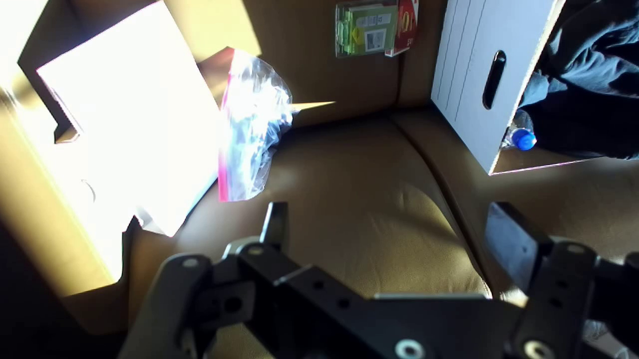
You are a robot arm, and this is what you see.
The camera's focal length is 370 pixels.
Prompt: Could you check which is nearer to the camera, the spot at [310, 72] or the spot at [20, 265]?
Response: spot at [20, 265]

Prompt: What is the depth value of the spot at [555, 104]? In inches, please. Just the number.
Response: 26.3

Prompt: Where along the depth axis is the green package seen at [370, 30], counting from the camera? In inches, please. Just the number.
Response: 26.4

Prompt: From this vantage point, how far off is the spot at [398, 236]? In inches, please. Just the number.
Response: 25.1

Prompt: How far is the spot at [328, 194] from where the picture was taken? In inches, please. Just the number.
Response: 27.1

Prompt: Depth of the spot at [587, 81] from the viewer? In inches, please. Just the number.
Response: 24.1

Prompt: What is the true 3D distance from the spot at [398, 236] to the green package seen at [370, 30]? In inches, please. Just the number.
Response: 14.8

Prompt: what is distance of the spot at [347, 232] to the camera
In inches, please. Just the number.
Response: 25.1

